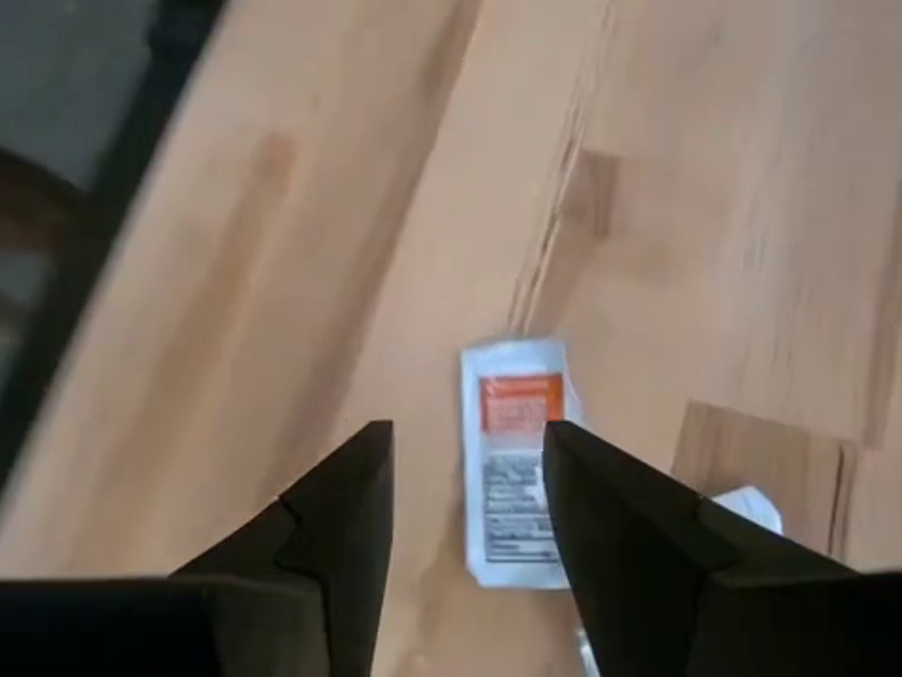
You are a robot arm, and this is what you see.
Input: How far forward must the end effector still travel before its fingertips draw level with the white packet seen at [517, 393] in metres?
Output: The gripper's remaining advance to be level with the white packet seen at [517, 393] is 0.049 meters.
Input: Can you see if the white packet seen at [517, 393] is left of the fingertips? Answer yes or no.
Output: no
